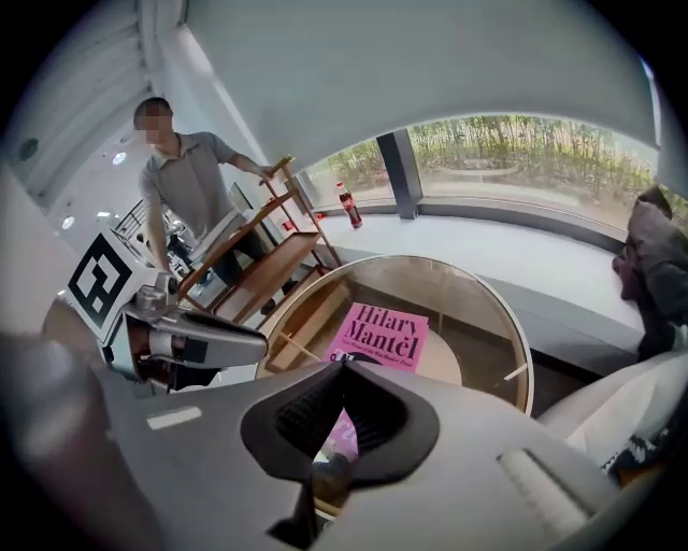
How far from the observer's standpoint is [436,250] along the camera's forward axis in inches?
19.49

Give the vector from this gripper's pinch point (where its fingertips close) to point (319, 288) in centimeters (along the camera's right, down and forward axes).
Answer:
(-7.3, -2.0, 43.1)

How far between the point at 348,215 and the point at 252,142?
97.1cm

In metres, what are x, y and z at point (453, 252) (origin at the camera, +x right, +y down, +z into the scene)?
(0.350, -0.086, 0.459)

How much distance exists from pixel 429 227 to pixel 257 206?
1.362 metres

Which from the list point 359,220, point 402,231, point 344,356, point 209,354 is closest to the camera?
point 209,354

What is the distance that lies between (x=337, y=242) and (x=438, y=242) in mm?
472

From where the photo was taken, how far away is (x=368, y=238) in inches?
28.27

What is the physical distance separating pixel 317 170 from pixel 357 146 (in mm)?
407

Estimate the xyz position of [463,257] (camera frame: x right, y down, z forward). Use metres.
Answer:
(0.366, -0.065, 0.427)

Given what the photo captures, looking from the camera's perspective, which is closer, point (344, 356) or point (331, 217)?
point (344, 356)

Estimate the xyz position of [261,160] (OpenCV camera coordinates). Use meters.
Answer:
(-0.617, -0.890, 0.986)

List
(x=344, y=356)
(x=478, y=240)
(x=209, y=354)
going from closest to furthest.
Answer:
(x=209, y=354), (x=344, y=356), (x=478, y=240)

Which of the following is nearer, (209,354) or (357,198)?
(209,354)

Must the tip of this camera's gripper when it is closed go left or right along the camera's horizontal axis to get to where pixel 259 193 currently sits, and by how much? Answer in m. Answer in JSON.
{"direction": "left", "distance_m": 0.659}

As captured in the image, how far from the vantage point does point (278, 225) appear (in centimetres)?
125.5

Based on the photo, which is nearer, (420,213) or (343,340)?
(343,340)

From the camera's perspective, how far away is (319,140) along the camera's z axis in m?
0.609

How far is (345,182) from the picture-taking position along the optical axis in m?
0.957

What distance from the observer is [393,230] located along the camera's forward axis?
2.221 ft

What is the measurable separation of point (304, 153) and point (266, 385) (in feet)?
3.266

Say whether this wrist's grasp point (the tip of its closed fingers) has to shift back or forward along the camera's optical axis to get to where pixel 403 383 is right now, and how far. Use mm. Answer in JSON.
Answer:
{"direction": "back", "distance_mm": 39}

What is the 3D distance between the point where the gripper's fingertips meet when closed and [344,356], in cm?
19.7

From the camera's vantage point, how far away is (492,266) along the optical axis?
361mm

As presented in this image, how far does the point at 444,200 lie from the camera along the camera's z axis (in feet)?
1.915

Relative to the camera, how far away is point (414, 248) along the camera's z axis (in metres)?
0.548

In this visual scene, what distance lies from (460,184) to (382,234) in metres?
0.404
